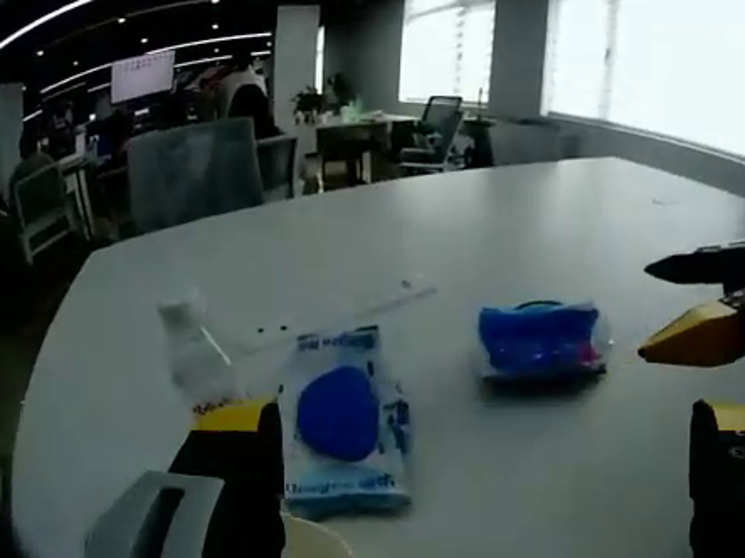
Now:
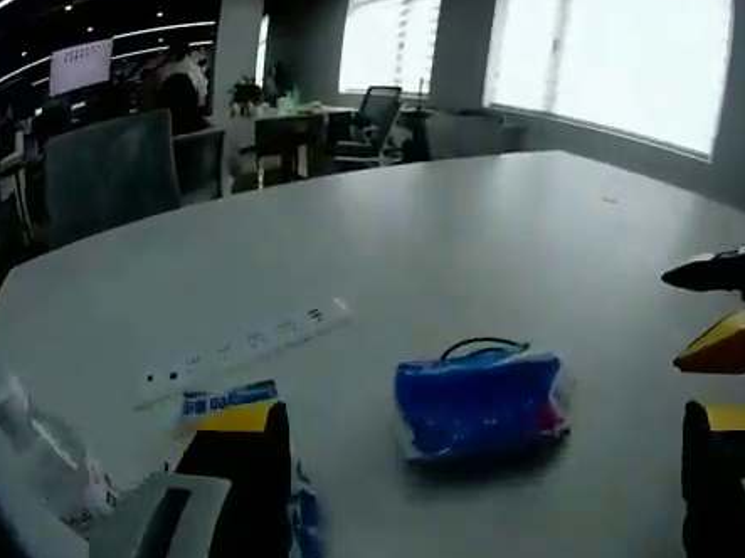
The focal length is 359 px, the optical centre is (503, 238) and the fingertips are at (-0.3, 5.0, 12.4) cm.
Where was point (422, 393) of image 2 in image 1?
[498, 328]
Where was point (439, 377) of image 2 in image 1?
[512, 316]
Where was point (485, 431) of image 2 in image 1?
[541, 359]
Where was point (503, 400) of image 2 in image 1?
[556, 337]
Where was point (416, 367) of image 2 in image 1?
[495, 310]
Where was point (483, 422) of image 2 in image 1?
[541, 352]
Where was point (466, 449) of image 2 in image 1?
[527, 372]
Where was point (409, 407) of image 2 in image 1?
[488, 337]
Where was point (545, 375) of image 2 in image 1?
[587, 321]
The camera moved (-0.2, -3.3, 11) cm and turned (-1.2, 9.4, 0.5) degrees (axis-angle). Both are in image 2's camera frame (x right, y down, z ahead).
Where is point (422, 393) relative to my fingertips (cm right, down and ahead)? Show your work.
Same point in image 1: (498, 328)
Lens distortion: too large to triangulate
Depth by eye ≈ 25.8 cm
Right of the camera ≈ -6.4 cm
Down from the camera ≈ 12.1 cm
Offset = (right, down, depth) - fingertips = (-6.4, 12.1, 25.8) - (-0.3, 5.0, 12.4) = (-6.1, 7.1, 13.4) cm
Between the fingers? no
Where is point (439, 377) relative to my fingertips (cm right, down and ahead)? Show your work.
Same point in image 1: (512, 316)
Lens distortion: too large to triangulate
Depth by eye ≈ 26.2 cm
Right of the camera ≈ -5.0 cm
Down from the camera ≈ 10.8 cm
Offset = (right, down, depth) - fingertips = (-5.0, 10.8, 26.2) - (-0.3, 5.0, 12.4) = (-4.7, 5.8, 13.8) cm
Between the fingers? no
